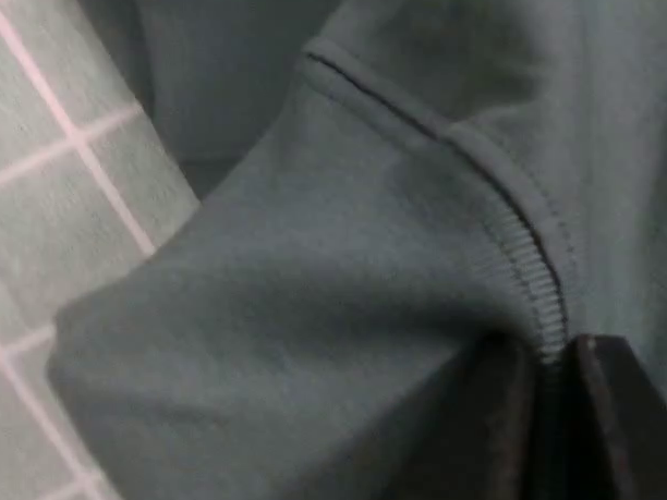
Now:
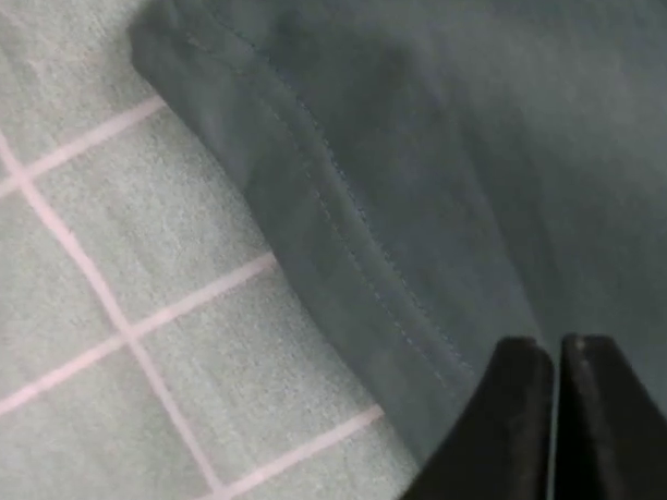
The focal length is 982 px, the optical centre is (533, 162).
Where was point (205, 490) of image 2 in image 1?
out of view
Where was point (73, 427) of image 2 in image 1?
out of view
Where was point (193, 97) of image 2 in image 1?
out of view
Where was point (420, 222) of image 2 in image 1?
out of view
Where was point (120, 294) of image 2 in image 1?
out of view
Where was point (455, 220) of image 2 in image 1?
out of view
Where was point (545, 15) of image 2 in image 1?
out of view
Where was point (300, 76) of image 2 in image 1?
out of view
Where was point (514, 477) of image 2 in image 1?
on the gripper
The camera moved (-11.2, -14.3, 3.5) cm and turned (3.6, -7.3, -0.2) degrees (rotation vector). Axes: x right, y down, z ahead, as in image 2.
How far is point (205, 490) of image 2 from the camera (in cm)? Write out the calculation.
Same point in image 1: out of view, so can't triangulate
Estimated depth ≈ 20.2 cm
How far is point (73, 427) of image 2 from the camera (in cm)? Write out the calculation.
Same point in image 1: out of view, so can't triangulate
Estimated depth ≈ 20.3 cm
